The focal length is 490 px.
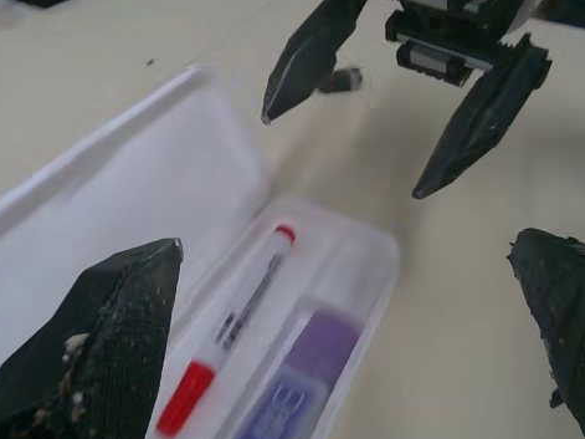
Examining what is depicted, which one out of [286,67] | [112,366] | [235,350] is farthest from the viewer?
[235,350]

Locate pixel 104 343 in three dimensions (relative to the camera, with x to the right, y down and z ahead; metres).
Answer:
(-0.025, 0.017, 0.067)

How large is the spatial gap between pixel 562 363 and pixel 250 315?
18.6 centimetres

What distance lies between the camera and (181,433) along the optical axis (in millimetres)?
217

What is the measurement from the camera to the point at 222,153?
0.906 feet

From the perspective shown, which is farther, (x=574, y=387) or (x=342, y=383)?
(x=342, y=383)

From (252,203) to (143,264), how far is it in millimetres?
220

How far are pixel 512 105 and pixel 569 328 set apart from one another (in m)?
0.12

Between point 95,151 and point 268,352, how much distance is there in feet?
0.41

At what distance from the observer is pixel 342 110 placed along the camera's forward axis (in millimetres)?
398

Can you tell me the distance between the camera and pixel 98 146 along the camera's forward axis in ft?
0.70

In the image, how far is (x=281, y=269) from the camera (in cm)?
28.1

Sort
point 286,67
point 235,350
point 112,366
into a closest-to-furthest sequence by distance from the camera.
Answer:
point 112,366
point 286,67
point 235,350

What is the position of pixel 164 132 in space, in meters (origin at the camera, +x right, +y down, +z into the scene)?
(-0.063, -0.043, 0.245)

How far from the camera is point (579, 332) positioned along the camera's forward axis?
0.08 meters

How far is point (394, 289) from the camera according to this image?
0.892 ft

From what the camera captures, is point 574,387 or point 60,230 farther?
point 60,230

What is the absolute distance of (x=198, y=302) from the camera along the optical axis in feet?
0.86

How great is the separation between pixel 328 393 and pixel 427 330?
6.7 centimetres

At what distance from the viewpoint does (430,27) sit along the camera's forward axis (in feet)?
0.63

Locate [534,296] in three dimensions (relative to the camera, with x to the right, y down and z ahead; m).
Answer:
(0.046, 0.015, 0.092)

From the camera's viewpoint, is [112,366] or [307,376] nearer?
[112,366]

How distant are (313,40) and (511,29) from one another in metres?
0.08
